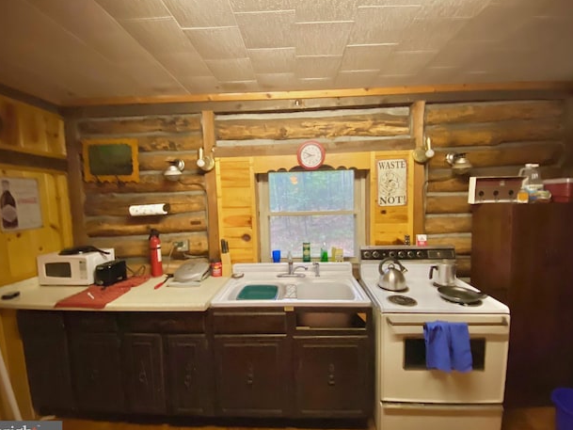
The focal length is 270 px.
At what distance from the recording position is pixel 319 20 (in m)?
1.37

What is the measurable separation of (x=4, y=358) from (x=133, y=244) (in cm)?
112

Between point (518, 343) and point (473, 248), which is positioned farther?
point (473, 248)

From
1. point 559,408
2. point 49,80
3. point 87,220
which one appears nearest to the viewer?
point 559,408

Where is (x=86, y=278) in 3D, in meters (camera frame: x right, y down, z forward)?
(-1.62, 0.52, 2.18)

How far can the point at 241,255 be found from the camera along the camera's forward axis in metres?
2.48

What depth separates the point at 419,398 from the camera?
1.68m

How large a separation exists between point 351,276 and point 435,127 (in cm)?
149

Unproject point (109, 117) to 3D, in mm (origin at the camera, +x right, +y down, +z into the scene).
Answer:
(-1597, -883, 2454)

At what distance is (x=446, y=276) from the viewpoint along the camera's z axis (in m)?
2.03

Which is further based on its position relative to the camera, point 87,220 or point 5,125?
point 87,220

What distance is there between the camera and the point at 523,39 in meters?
1.56

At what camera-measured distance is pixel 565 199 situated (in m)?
1.97

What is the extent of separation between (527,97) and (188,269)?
3.20 m

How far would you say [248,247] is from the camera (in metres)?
2.47

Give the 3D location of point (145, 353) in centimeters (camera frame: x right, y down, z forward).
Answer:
(-99, 97, 188)

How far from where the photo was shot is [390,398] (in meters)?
1.70

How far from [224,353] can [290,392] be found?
0.53m

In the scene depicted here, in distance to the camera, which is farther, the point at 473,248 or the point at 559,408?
the point at 473,248

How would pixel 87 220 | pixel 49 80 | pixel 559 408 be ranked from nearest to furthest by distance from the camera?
pixel 559 408, pixel 49 80, pixel 87 220

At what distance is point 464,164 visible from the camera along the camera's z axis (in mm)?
2208

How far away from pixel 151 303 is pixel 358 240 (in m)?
1.79

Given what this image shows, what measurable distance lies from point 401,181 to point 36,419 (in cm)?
344
